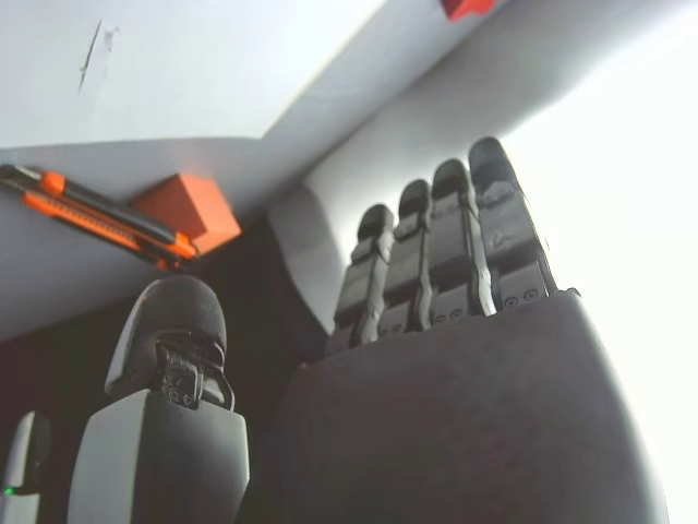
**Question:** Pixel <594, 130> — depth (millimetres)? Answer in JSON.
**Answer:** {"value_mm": 347}

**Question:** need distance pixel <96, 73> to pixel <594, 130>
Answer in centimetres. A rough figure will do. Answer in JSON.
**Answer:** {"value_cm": 39}

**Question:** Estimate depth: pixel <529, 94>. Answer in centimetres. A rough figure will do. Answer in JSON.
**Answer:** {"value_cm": 35}

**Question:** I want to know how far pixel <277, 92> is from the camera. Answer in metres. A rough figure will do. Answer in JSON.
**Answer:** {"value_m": 0.27}

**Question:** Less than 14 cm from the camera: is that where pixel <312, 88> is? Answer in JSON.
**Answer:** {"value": false}

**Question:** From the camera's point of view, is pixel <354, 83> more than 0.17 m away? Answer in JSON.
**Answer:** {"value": true}

